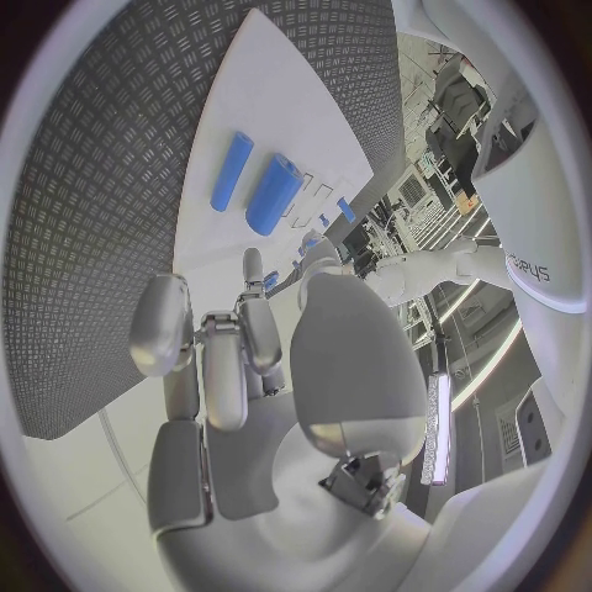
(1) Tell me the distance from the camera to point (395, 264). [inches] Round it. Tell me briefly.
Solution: Maybe 16 in.
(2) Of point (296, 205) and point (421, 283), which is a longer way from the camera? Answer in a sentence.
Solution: I'd go with point (421, 283).
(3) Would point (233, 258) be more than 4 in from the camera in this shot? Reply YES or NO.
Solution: YES
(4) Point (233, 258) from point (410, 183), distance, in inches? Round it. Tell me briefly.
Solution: Roughly 96 in.
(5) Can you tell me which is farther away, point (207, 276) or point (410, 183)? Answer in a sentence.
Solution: Point (410, 183) is further away.
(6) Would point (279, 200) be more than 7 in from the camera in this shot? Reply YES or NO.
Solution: NO
